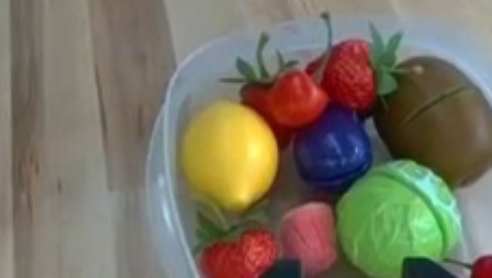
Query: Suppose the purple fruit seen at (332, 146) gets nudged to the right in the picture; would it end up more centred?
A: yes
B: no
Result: B
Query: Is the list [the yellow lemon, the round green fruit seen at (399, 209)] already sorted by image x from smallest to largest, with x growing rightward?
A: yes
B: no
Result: A
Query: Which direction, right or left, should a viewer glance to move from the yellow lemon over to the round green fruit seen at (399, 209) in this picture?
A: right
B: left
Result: A
